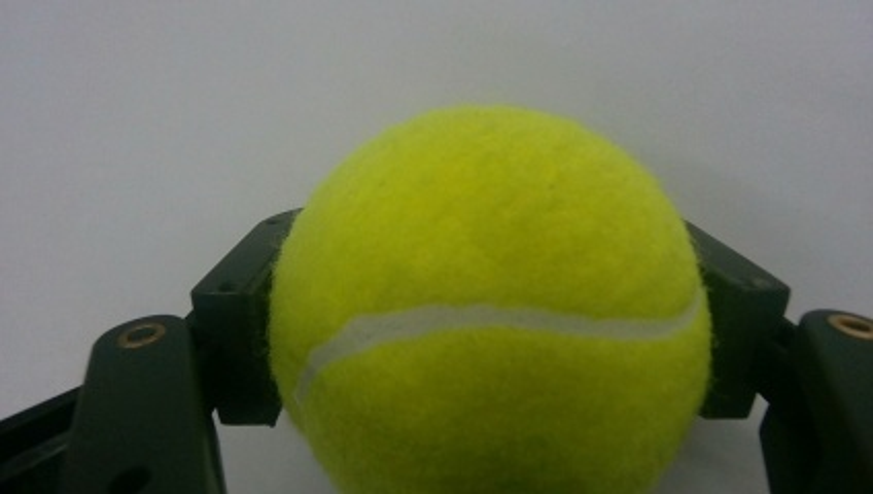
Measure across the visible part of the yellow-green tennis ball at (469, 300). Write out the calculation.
Real size: about 6.7 cm
Endpoints: (272, 300), (705, 300)
Size in the image = 705 - 272 = 433 px
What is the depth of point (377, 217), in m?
0.06
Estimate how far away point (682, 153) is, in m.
0.11
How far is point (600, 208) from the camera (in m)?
0.06
